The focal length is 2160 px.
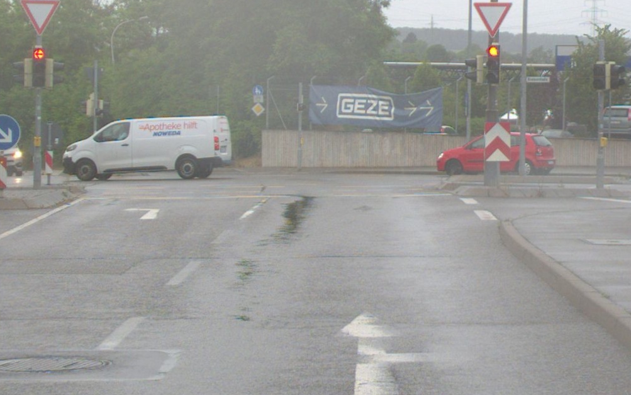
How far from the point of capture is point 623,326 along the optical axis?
14.4 m

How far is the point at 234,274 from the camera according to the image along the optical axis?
19.7 metres

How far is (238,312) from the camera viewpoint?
16.3 m

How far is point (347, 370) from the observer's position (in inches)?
498
